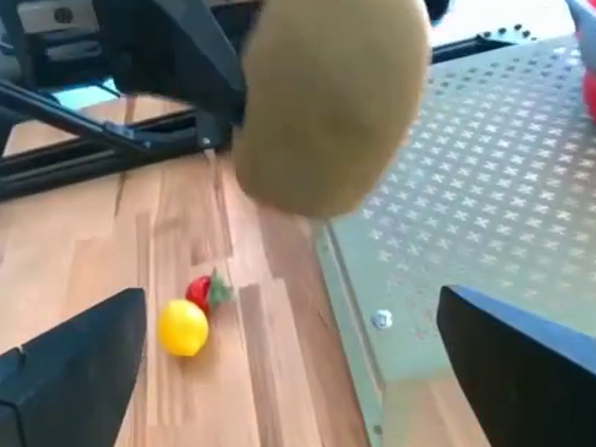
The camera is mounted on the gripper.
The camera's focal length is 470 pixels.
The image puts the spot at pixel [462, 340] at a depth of 10.1cm.
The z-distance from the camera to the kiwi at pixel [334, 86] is 11.5cm.
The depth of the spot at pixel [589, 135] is 29.4cm.
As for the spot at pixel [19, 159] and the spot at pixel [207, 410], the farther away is the spot at pixel [19, 159].
